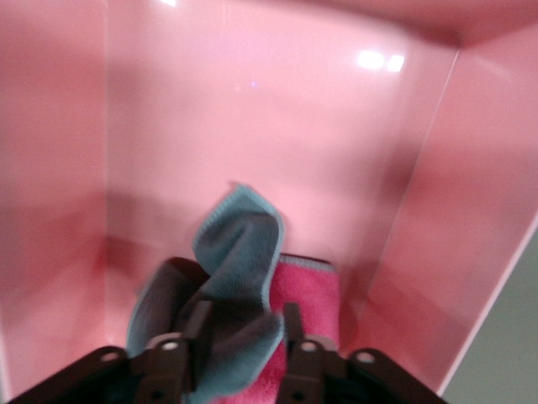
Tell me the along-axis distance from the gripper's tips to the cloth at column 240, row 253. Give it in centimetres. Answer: 5.0 centimetres
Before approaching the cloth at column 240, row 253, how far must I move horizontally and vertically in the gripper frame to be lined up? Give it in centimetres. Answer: 0.8 centimetres left, then 2.2 centimetres up
